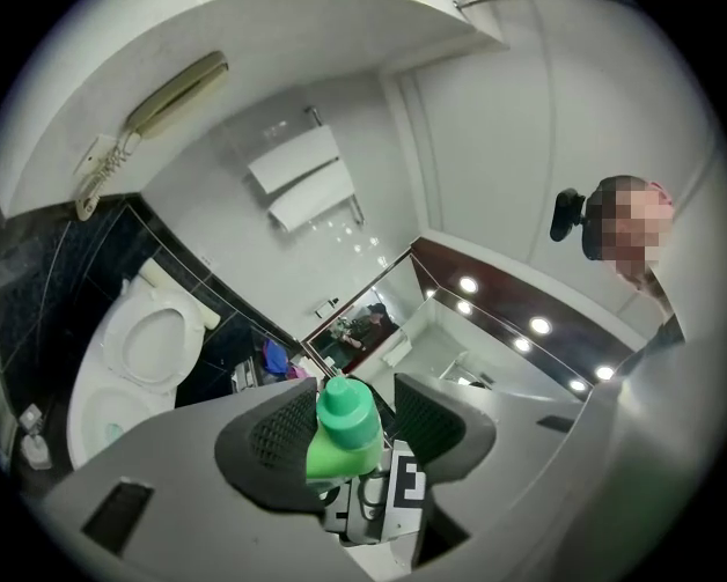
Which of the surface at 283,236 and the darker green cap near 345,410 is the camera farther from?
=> The surface at 283,236.
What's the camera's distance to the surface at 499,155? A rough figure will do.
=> Around 21 inches.
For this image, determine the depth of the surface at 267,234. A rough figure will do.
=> Around 28 inches.
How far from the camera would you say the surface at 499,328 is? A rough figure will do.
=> Around 40 inches.
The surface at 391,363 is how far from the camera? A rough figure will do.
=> Around 83 inches.
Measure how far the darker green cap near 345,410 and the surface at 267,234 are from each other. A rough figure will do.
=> Around 32 inches.
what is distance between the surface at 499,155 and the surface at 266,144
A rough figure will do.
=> Around 38 inches.
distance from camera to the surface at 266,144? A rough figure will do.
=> Around 20 inches.
